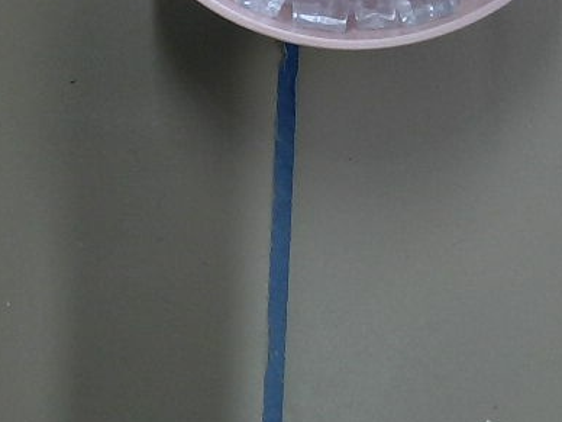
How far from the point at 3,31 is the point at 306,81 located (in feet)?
0.519

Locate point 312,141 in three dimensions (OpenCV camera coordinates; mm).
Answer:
(16, -36, 343)

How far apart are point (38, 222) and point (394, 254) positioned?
186mm

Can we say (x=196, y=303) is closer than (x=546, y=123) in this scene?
No

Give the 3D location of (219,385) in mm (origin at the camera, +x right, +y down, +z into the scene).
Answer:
(-32, 91, 364)

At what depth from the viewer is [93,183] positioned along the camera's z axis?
0.358m

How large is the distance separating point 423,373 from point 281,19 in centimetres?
19.7

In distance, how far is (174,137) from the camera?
0.350 metres

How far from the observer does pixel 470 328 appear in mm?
347

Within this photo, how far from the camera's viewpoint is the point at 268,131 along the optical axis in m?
0.345

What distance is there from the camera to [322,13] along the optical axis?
277 mm

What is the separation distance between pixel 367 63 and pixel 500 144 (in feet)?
0.263

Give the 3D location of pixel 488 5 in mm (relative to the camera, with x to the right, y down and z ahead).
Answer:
(76, -76, 237)

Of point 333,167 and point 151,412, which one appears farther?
point 151,412

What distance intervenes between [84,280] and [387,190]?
16.5 centimetres

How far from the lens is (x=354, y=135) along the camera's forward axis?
341 millimetres

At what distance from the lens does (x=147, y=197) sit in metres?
0.356

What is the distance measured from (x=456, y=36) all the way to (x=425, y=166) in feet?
0.222

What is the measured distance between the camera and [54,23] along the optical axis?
349 mm

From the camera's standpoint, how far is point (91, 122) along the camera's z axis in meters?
0.354
